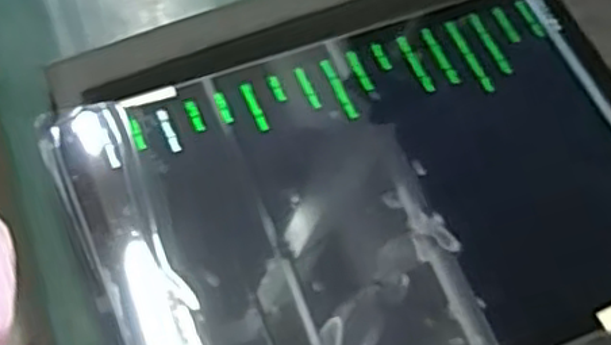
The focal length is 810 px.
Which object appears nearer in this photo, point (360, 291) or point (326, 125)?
point (360, 291)

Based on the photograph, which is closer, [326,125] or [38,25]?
[326,125]

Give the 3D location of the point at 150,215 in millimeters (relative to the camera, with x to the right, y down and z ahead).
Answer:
(-63, 18, 323)

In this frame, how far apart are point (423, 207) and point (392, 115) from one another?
46mm

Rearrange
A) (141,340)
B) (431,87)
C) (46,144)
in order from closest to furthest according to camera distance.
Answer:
(141,340), (46,144), (431,87)

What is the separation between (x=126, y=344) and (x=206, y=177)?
0.077 m

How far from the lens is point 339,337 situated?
0.314 meters

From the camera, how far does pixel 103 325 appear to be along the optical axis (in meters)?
0.303

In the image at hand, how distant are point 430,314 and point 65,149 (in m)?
0.164

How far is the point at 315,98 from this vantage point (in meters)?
0.363

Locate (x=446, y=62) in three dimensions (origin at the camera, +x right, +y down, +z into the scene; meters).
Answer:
(0.065, -0.050, 0.383)

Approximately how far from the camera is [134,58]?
1.185ft

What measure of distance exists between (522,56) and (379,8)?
0.071m

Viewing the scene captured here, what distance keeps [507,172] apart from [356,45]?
9.0 cm

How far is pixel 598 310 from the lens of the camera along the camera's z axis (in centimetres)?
33.5

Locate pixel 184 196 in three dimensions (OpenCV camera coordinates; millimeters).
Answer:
(-50, 10, 329)

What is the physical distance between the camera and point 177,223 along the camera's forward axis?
0.323 meters

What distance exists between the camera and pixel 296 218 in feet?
1.086

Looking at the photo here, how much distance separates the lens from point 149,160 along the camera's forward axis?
0.336m

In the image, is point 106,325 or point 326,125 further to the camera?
point 326,125

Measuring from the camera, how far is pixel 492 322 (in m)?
0.326

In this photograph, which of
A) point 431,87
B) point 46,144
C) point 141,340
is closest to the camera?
point 141,340

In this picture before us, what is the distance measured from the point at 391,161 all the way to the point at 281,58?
69mm
